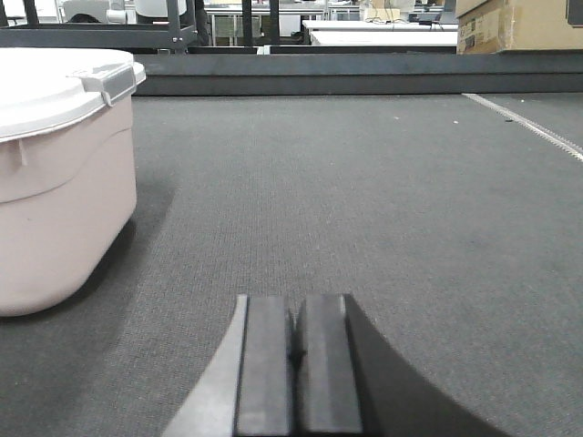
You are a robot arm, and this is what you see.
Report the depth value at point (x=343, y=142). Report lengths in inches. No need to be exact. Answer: around 26 in
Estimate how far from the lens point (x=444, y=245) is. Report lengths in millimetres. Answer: around 402 mm
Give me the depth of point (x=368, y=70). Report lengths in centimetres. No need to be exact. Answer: around 89 cm
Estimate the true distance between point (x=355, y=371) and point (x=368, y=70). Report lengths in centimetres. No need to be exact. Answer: around 87 cm
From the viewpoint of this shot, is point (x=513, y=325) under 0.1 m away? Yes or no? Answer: no
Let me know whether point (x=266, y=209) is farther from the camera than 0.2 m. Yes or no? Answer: yes
